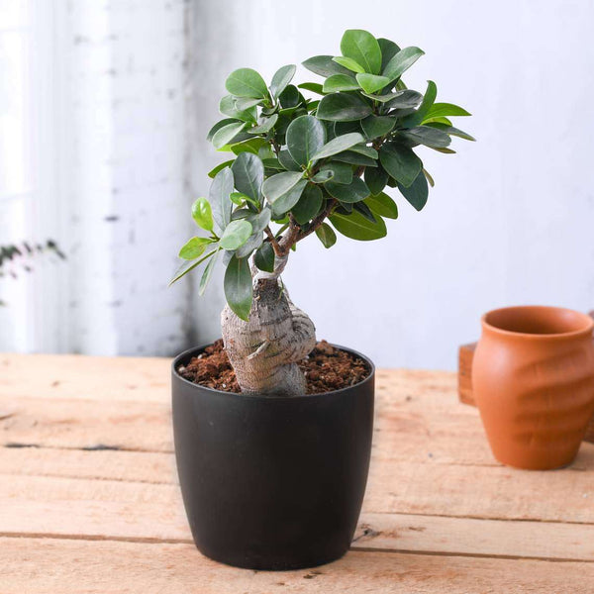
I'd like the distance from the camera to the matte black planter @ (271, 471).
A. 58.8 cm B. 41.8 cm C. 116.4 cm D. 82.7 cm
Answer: D
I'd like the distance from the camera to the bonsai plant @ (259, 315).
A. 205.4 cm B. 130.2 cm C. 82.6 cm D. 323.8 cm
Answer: C
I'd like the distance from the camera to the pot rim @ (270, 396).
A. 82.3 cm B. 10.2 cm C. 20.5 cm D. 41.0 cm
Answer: A
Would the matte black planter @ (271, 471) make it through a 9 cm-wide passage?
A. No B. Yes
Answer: A
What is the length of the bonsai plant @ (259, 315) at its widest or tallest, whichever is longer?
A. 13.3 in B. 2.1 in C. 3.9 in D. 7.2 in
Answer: A
